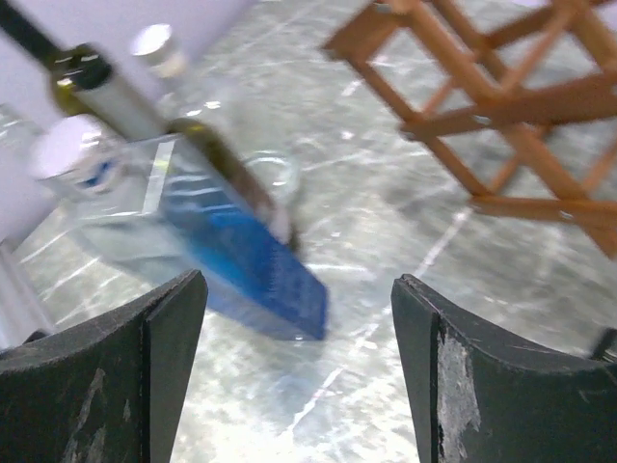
### Give the pixel coordinates of a rack.
(530, 110)

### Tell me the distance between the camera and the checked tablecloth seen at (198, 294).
I can't answer that: there isn't a checked tablecloth in the photo.

### Along the camera's depth axis, how much farther is the point at (129, 27) than the point at (378, 342)?
20.4 cm.

### I want to know how far the point at (216, 282) is from the camera.
26.8 cm.

